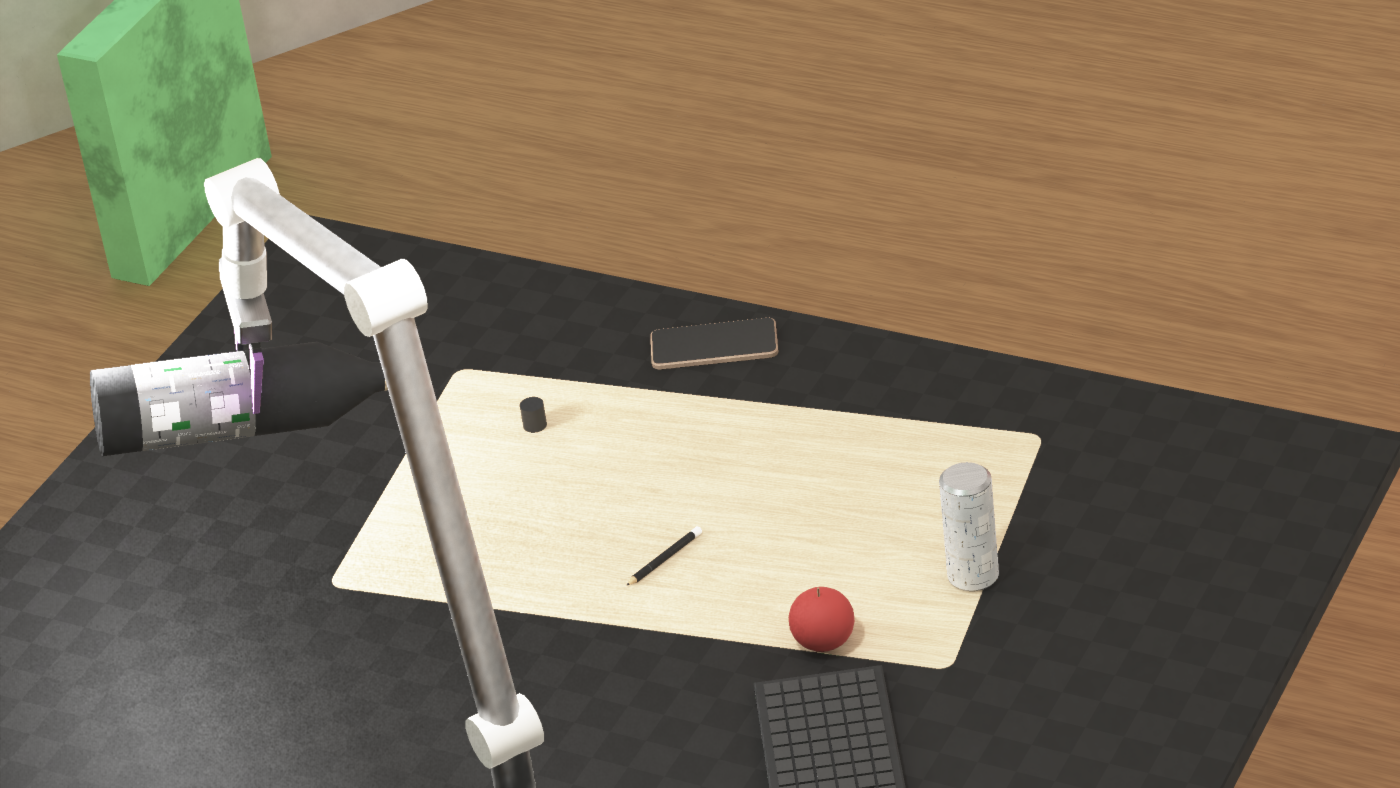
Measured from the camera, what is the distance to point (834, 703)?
3.803 metres

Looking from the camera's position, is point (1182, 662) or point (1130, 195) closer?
point (1182, 662)

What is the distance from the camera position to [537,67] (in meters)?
6.309

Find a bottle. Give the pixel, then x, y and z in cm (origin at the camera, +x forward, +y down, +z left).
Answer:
(226, 396), at (388.5, 0.3, 47.9)

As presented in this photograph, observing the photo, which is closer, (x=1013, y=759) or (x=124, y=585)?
(x=1013, y=759)

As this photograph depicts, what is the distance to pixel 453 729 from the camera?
3.858m

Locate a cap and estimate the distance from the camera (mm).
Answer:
[533,414], 4216 mm

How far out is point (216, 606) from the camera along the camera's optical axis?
4.052 meters

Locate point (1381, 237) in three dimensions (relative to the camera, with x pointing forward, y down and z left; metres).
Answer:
(5.685, -0.232, -1.009)

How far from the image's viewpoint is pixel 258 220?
3666 mm

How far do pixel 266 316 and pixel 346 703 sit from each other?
16.12 inches

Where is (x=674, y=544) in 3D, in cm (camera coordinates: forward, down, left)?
(403.8, 15.8, 2.7)

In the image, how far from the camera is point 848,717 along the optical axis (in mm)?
3785

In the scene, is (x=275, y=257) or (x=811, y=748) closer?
(x=811, y=748)

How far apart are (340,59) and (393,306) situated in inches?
120.38

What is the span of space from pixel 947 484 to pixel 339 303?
3.016 ft

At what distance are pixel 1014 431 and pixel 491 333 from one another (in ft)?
2.091

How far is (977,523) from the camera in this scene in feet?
12.740

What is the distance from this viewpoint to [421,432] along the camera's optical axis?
136.02 inches
